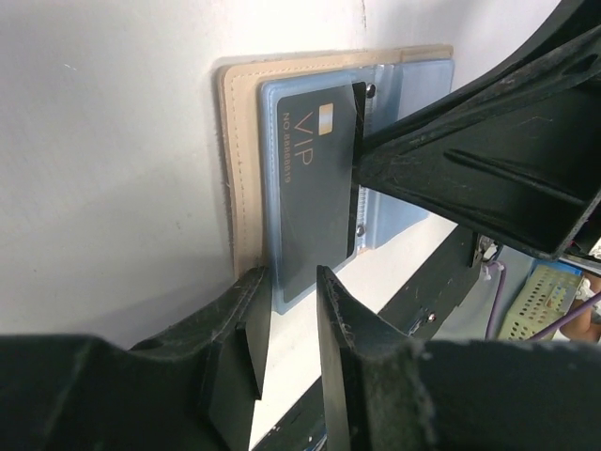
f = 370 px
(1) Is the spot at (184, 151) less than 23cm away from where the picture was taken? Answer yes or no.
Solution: yes
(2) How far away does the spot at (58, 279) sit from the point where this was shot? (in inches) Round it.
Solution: about 4in
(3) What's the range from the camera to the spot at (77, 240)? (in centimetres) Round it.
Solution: about 10cm
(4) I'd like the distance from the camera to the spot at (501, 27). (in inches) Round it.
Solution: about 10in
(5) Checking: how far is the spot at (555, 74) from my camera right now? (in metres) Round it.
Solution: about 0.12m
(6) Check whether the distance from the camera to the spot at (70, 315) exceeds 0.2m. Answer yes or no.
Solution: no
